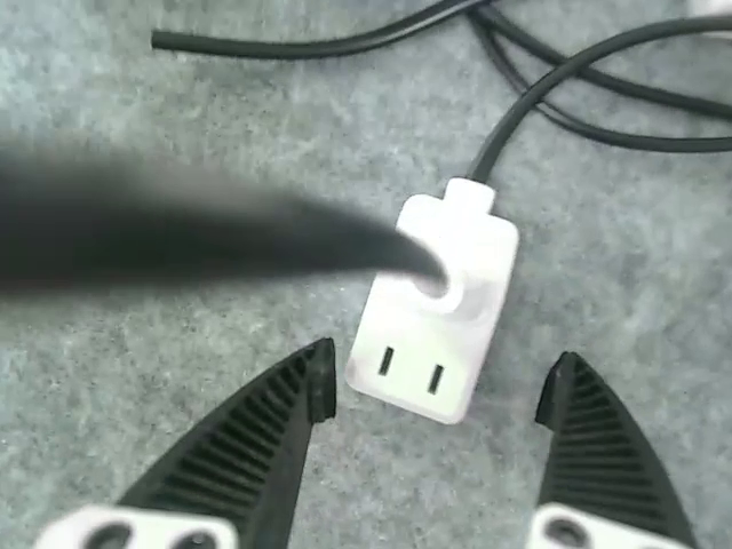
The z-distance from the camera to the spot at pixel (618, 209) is thirteen centimetres.
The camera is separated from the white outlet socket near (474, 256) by twelve centimetres.
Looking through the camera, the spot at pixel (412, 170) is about fourteen centimetres away.
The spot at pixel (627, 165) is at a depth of thirteen centimetres.
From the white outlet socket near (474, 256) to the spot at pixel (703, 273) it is six centimetres.
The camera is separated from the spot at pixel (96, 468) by fifteen centimetres.
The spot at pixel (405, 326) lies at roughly twelve centimetres from the camera.
